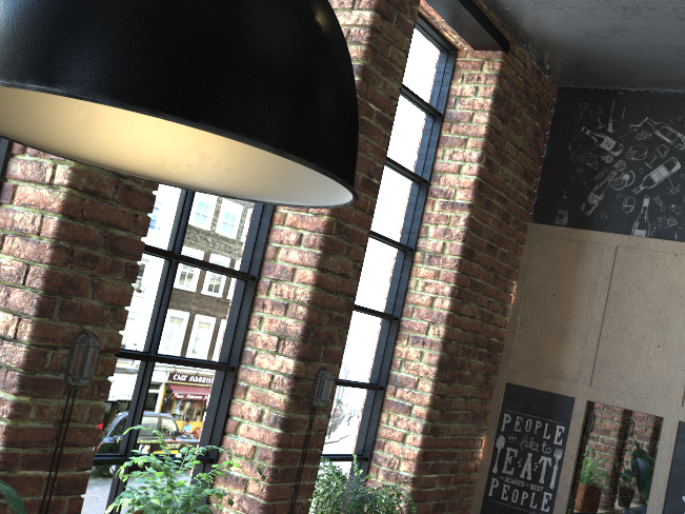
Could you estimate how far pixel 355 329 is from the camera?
4.22 metres

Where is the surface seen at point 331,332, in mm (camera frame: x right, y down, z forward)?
(-39, 282, 3482)

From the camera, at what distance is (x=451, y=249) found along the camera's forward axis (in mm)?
4434

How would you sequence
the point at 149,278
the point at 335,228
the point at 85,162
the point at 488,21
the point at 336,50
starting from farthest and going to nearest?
the point at 488,21 → the point at 335,228 → the point at 149,278 → the point at 85,162 → the point at 336,50

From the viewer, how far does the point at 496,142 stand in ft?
14.9

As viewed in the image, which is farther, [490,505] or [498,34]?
[490,505]

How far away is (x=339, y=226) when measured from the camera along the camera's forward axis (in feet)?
11.2

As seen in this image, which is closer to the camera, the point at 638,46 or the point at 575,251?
the point at 638,46

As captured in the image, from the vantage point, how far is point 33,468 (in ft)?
7.66

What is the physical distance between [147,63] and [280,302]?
253cm

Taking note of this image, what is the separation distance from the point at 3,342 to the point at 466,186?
2639 millimetres

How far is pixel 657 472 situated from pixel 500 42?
87.4 inches

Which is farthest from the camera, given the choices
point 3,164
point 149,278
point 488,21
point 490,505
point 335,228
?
point 490,505

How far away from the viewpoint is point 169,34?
0.90 metres

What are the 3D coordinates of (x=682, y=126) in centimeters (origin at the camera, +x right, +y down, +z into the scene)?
(176, -67, 482)

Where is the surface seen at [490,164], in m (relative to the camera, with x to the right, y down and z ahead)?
(0.72, -0.45, 4.54)

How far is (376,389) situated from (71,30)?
3.64 meters

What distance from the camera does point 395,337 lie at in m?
4.48

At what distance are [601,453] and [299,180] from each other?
3819 mm

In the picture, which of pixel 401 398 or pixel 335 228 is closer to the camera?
pixel 335 228

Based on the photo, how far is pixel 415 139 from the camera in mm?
4459

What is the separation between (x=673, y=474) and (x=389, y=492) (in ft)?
4.57

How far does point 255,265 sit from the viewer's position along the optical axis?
3.46 meters
